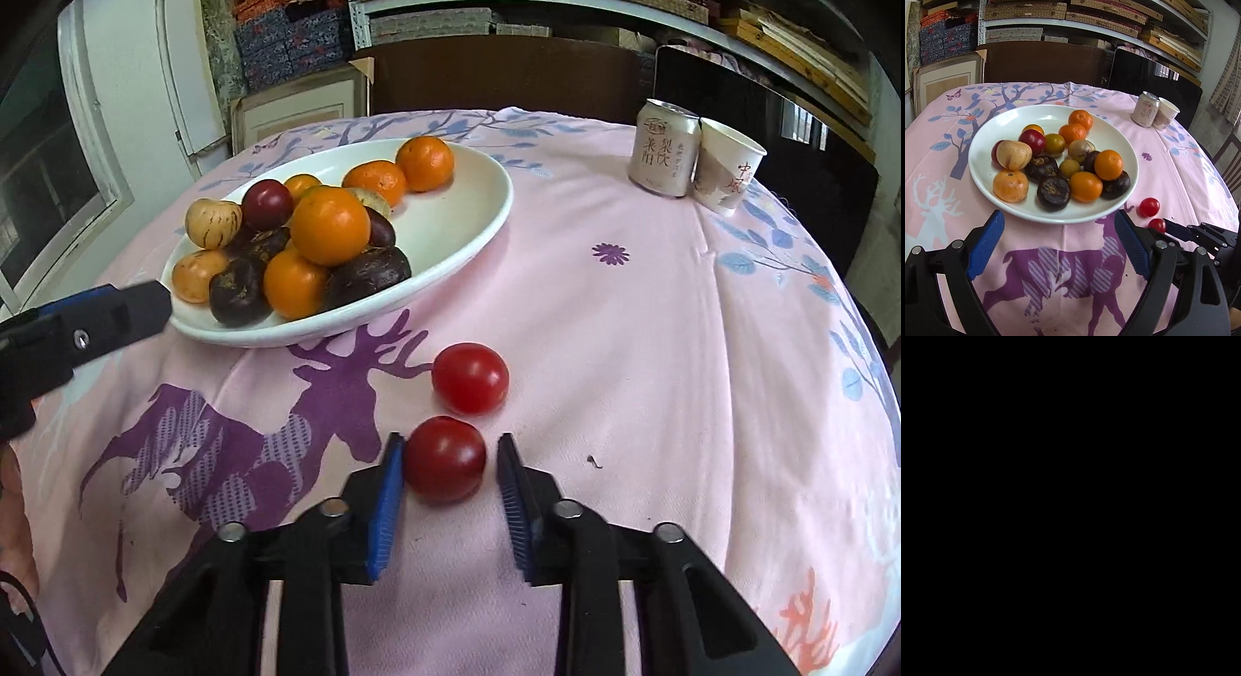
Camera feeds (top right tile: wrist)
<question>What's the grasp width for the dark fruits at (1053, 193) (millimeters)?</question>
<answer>37 mm</answer>
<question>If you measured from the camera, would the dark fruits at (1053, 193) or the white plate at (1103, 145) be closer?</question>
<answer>the dark fruits</answer>
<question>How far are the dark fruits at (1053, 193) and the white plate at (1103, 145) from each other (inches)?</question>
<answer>6.2 in</answer>
